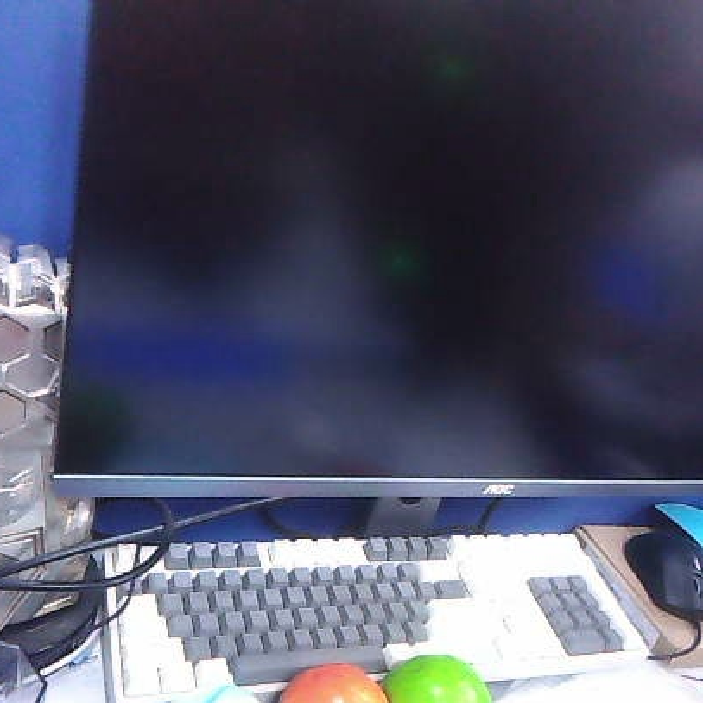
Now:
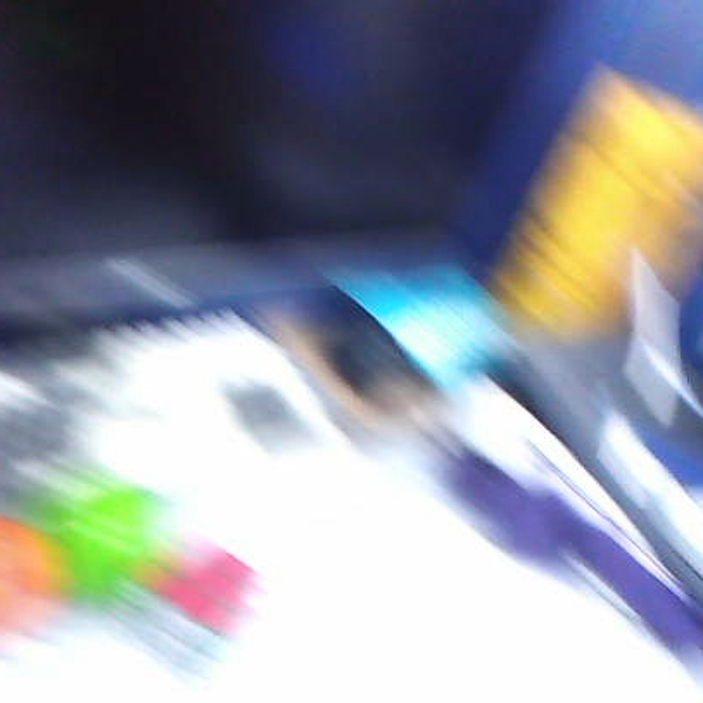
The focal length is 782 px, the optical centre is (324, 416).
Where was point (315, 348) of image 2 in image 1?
[624, 559]
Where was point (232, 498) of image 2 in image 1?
[539, 695]
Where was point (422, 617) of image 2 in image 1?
out of view
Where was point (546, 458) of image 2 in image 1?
out of view
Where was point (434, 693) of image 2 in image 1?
out of view
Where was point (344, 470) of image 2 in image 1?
[652, 689]
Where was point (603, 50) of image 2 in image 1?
out of view
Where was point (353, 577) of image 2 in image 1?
out of view
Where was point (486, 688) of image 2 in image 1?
out of view
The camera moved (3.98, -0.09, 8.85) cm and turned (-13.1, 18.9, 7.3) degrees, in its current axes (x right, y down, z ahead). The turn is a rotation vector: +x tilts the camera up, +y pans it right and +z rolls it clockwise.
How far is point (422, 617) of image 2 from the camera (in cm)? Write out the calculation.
Same point in image 1: out of view, so can't triangulate
Estimated depth ≈ 54.9 cm
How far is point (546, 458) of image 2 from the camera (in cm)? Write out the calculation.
Same point in image 1: out of view, so can't triangulate
Estimated depth ≈ 66.5 cm
